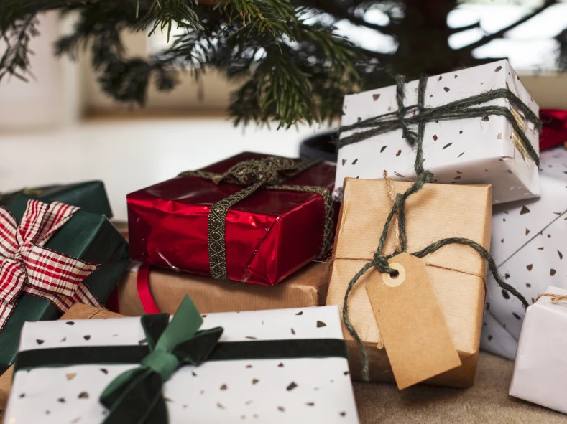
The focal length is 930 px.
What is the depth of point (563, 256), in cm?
100.2
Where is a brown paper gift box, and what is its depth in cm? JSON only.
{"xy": [225, 292], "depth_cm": 103.4}
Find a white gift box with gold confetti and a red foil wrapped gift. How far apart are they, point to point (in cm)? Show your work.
White gift box with gold confetti: pixel (448, 136), depth ≈ 97.9 cm
Red foil wrapped gift: pixel (247, 224), depth ≈ 97.7 cm
Difference in the image plane ≈ 23.0 cm
Depth difference = 97.9 - 97.7 = 0.2 cm
Total distance = √(difference in the image plane² + depth difference²) = √(23.0² + 0.2²) = 23.0 cm
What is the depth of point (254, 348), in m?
0.839
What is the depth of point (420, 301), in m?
0.911
